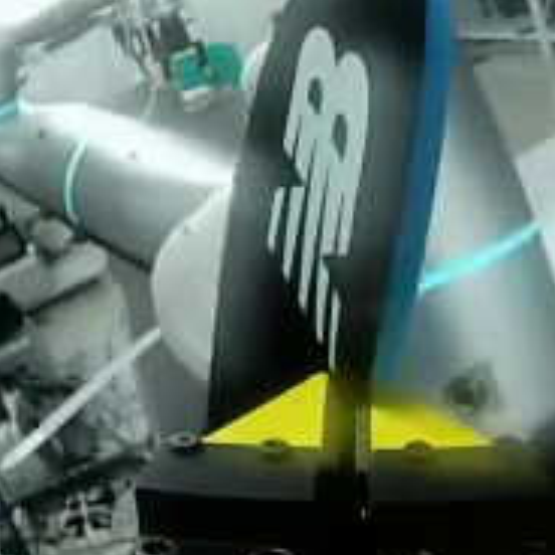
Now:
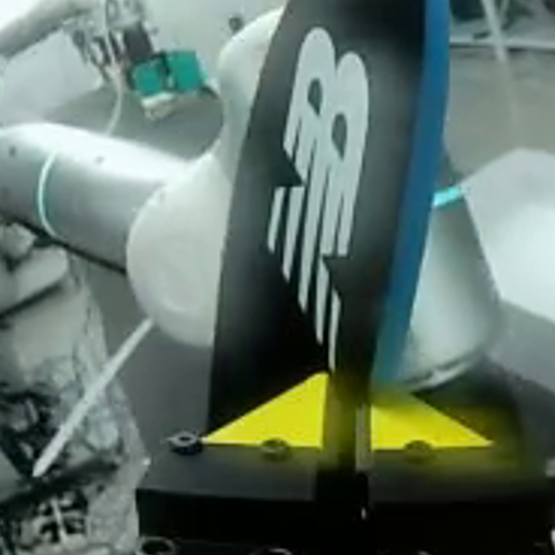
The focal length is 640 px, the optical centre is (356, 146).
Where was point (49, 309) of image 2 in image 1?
[85, 303]
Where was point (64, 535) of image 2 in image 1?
[90, 529]
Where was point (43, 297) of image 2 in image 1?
[80, 291]
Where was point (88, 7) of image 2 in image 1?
out of view
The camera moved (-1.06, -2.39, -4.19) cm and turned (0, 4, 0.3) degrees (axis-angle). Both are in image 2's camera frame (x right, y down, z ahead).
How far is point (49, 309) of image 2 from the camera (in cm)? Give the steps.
Match in image 1: (85, 303)
Lens distortion: too large to triangulate
Depth by eye ≈ 294.5 cm
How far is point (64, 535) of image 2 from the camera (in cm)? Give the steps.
Match in image 1: (90, 529)
Lens distortion: too large to triangulate
Depth by eye ≈ 147.0 cm
